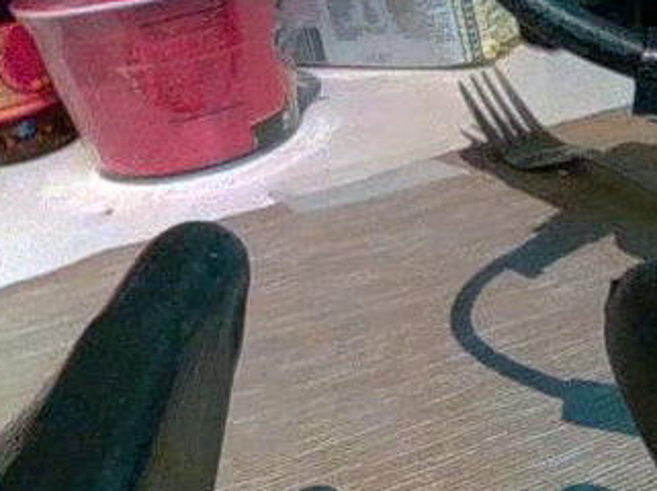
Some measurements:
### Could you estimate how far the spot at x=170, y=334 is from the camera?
About 76 millimeters

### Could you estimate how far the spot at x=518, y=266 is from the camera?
About 251 millimeters

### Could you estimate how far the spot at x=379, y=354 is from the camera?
About 226 millimeters

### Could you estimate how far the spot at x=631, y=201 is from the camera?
About 273 millimeters

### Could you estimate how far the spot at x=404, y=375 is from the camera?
About 215 millimeters

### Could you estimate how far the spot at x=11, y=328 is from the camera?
About 281 millimeters

